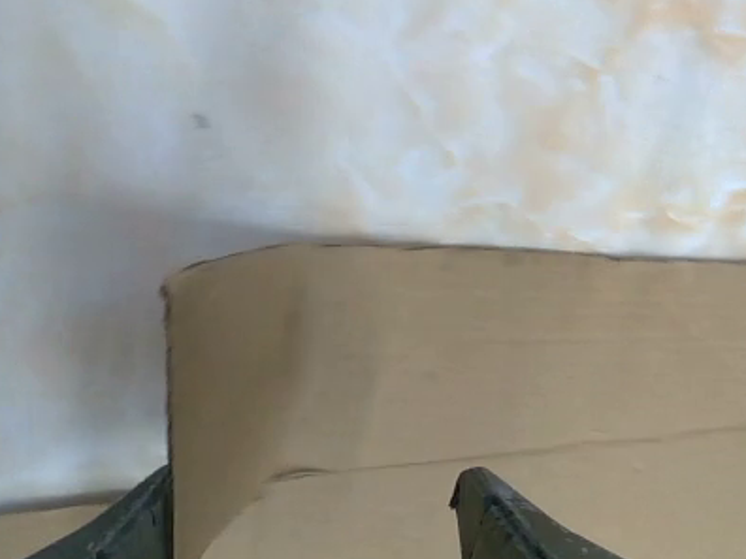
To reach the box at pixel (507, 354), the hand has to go right.
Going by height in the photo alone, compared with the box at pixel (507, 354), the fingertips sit lower.
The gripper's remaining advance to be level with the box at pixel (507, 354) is 0.063 m.
